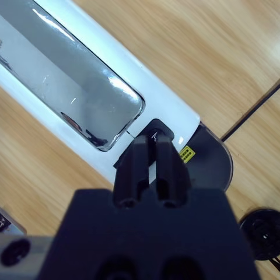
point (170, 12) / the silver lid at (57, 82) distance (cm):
30
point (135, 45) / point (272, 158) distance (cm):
35
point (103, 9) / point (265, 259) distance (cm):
59
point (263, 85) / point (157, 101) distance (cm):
30
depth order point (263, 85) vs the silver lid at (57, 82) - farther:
point (263, 85)
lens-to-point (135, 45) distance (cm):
34
